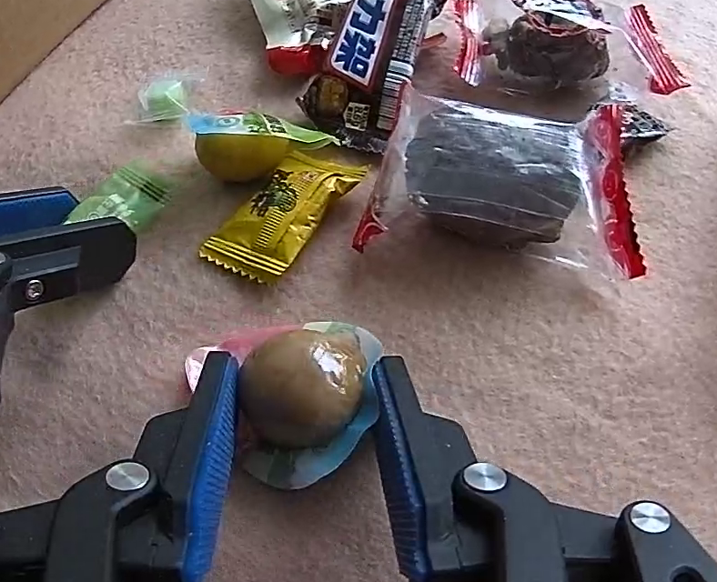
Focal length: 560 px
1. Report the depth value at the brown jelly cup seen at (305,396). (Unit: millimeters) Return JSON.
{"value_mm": 111}
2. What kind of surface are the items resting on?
A soft, pinkish fabric surface
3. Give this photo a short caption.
Gripper picking up a wrapped snack
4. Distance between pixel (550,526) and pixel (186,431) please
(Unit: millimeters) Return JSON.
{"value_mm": 59}
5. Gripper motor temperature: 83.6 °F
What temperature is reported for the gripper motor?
The gripper motor temperature is 83.6 °F.
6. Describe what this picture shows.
A black gripper with blue pads closes around a small round brown item, with assorted wrapped snacks lying behind it.
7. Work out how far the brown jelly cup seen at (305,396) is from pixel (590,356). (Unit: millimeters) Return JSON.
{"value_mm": 73}
